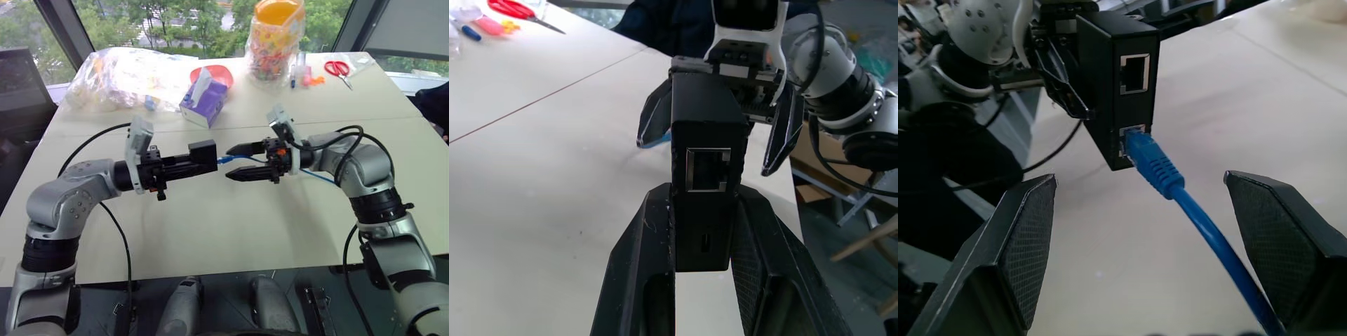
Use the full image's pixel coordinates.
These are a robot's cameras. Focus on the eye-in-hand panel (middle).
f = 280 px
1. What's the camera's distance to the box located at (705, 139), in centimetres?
Looks like 7.7 cm.
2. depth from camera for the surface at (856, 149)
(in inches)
It's roughly 11.2 in from the lens.
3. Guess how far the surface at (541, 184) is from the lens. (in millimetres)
That's 254 mm.
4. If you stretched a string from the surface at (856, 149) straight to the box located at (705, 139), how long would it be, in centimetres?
They're about 27.4 cm apart.
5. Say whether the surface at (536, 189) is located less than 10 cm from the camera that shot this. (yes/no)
no
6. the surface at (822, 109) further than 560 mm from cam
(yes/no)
no
